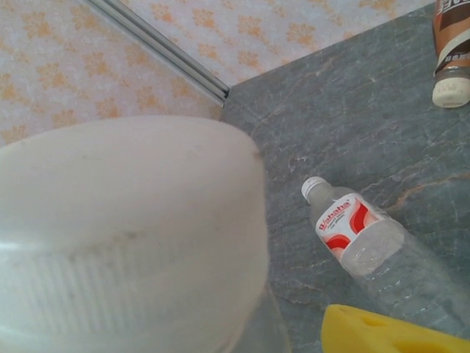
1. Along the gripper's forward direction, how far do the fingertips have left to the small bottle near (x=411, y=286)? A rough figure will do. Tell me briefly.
0.13 metres ahead.
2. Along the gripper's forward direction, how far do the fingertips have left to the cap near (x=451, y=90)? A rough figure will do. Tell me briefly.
0.27 metres ahead.
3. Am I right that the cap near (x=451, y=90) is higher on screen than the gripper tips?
Yes.
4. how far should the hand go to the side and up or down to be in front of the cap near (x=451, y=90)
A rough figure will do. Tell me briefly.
Shift 0.25 metres right and 0.02 metres up.
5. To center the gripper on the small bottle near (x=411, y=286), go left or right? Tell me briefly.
Right for the small bottle near (x=411, y=286).
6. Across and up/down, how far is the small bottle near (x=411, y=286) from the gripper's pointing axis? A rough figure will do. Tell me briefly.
Shift 0.16 metres right and 0.10 metres down.
